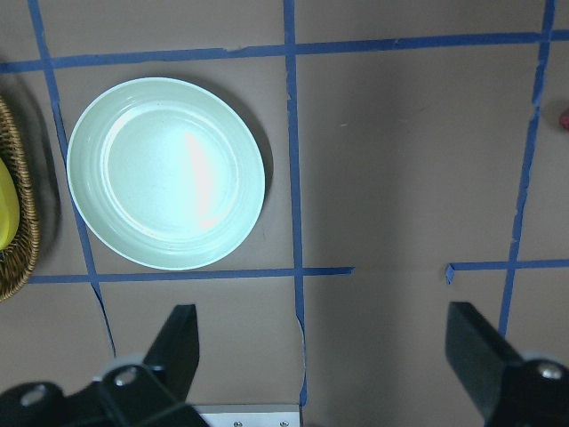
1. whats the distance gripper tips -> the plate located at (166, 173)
About 31.8 cm.
